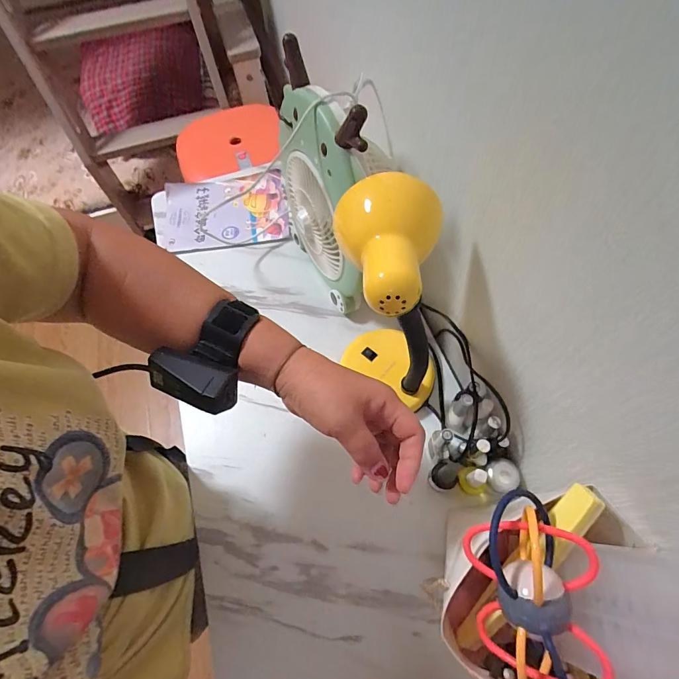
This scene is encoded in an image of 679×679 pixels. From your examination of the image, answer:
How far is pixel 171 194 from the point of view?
2.567ft

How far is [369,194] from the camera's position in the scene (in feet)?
1.30

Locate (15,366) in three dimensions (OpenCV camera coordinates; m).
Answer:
(-0.188, 0.016, 0.220)

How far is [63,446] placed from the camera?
24.1cm

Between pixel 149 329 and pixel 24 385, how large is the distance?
0.09 meters

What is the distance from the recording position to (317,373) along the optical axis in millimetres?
290

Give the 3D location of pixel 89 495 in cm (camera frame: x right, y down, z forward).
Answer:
(-17.1, 10.6, 25.8)

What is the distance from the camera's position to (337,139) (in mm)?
412

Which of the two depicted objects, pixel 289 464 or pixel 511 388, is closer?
pixel 511 388

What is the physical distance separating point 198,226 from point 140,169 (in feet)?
2.74

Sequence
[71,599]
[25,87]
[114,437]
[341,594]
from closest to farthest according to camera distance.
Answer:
[71,599]
[114,437]
[341,594]
[25,87]

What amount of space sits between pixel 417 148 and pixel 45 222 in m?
0.52

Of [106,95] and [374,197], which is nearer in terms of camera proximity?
[374,197]

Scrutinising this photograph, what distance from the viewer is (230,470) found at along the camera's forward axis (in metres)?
0.52

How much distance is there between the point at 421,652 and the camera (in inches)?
16.27

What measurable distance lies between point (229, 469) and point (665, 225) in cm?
53.6

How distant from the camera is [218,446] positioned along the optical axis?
53.4cm

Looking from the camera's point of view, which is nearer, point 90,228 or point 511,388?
point 90,228

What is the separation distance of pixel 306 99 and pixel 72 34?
1.96m

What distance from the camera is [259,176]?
0.78 metres

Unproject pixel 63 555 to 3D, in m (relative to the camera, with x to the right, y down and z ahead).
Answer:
(-0.167, 0.131, 0.229)

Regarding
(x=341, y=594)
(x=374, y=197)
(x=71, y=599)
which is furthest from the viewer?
(x=341, y=594)

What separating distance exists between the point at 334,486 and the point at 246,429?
14.9 centimetres
